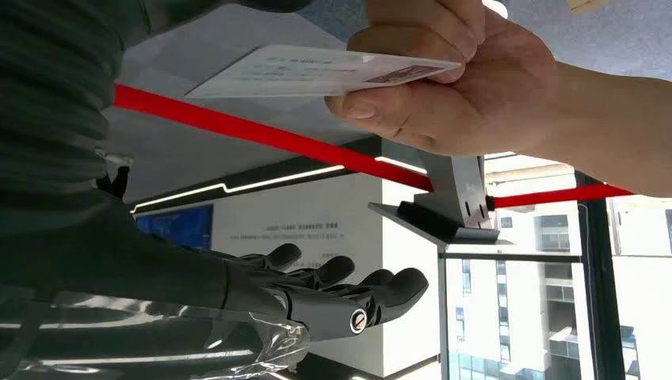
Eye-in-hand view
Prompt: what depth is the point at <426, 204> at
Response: Approximately 42.6 inches.

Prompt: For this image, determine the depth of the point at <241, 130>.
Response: 27.6 inches from the camera.

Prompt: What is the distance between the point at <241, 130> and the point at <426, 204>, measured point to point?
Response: roughly 25.1 inches

